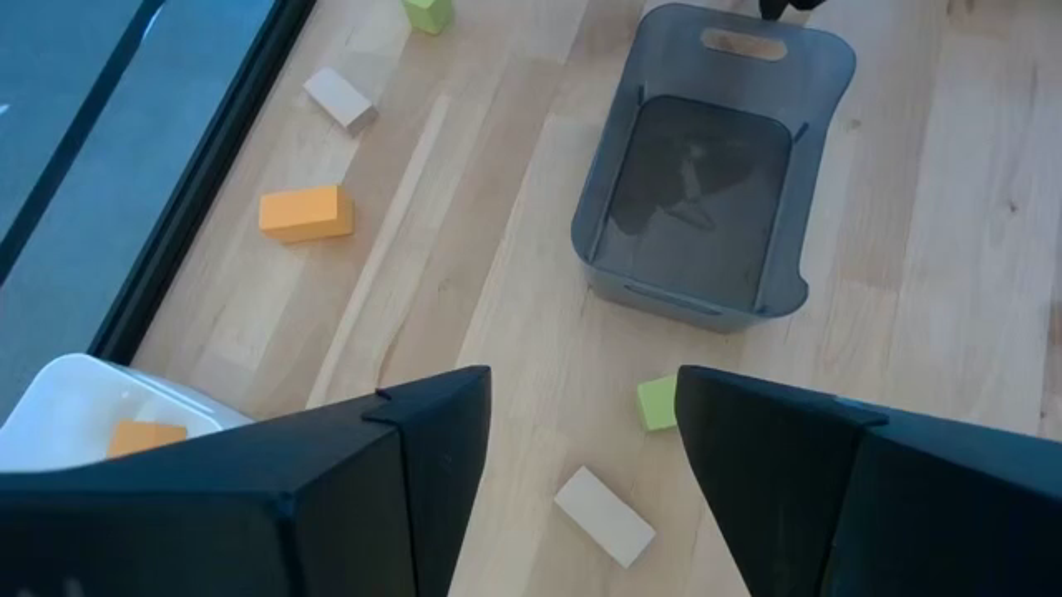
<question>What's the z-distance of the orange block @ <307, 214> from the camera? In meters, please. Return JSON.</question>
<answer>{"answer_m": 0.400}</answer>
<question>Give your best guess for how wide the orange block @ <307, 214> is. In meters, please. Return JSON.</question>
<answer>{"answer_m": 0.037}</answer>
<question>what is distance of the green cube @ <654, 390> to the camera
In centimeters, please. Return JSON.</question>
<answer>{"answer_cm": 34.4}</answer>
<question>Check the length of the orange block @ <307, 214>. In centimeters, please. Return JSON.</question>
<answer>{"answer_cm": 6.9}</answer>
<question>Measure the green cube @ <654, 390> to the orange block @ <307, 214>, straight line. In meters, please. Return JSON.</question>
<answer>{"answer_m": 0.280}</answer>
